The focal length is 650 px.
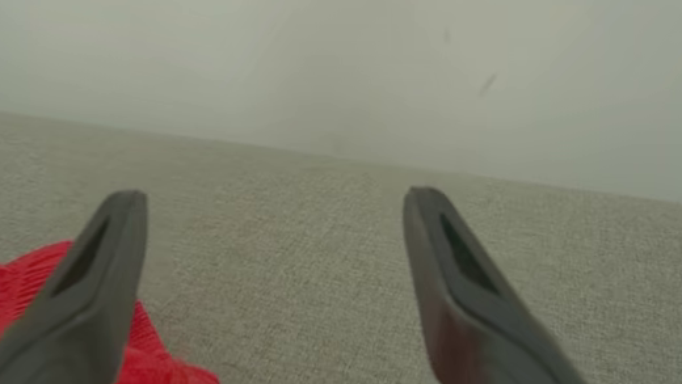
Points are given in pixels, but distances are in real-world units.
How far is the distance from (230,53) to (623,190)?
0.321 m

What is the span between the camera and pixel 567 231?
11.65 inches

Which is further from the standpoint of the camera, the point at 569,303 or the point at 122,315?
the point at 569,303

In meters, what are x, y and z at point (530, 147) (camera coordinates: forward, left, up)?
(0.484, -0.140, 0.033)

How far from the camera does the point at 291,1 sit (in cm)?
48.9

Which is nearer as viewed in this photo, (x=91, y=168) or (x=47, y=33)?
(x=91, y=168)

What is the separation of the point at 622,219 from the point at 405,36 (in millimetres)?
226

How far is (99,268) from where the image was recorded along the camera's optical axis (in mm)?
89

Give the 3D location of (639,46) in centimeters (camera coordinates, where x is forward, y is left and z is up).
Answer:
(42.6, -19.6, 9.6)

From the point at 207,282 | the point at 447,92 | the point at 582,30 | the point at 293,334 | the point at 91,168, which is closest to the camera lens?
the point at 293,334

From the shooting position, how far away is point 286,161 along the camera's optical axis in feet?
1.223

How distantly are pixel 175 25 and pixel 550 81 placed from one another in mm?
305

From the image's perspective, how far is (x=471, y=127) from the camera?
0.490 meters

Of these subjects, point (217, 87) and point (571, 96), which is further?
point (217, 87)

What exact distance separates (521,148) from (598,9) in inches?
4.45

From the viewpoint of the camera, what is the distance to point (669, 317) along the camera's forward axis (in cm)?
23.9

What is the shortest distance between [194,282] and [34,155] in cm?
18.3

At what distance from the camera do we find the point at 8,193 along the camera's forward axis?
330 millimetres

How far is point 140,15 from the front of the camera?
0.539 metres

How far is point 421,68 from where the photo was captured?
0.481 m

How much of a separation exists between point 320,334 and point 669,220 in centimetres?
17.7

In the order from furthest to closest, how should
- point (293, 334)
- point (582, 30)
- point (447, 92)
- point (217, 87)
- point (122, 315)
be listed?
point (217, 87) → point (447, 92) → point (582, 30) → point (293, 334) → point (122, 315)

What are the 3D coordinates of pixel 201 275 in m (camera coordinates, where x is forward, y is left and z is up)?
(0.260, 0.056, -0.034)
